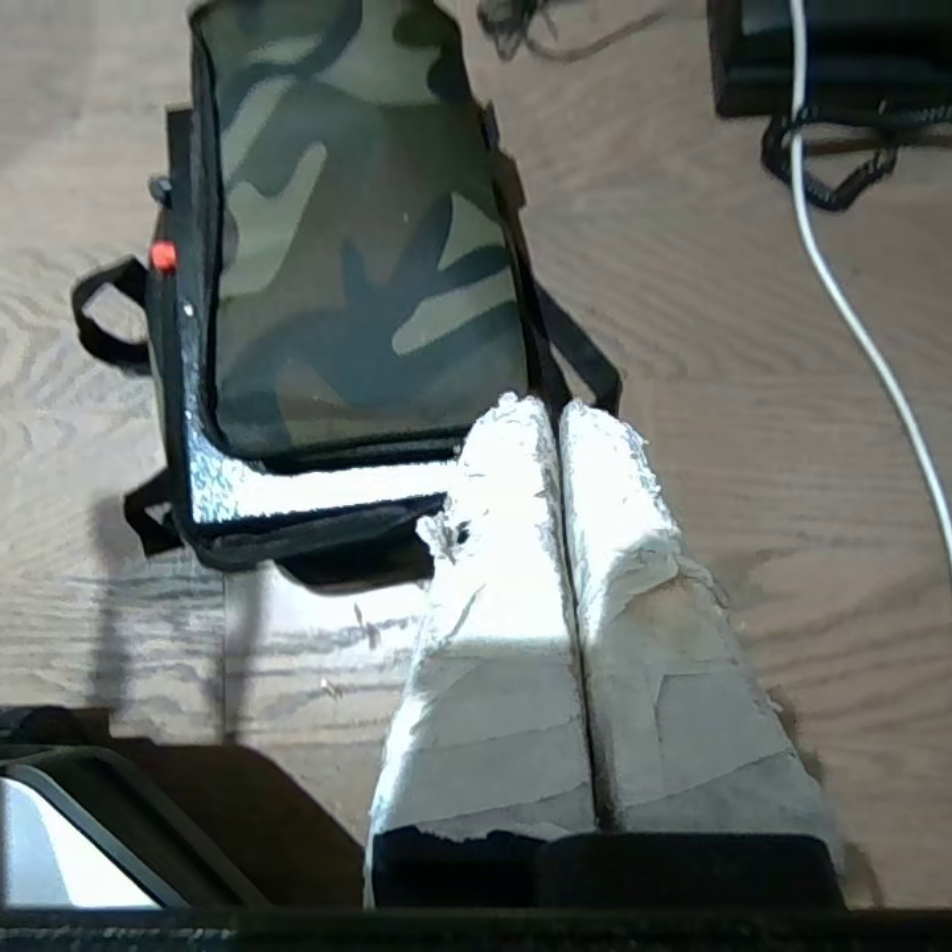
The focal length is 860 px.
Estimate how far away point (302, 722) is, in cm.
62.2
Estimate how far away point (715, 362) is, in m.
0.650
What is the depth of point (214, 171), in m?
0.499
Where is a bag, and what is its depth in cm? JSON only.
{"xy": [337, 295], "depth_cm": 48.1}
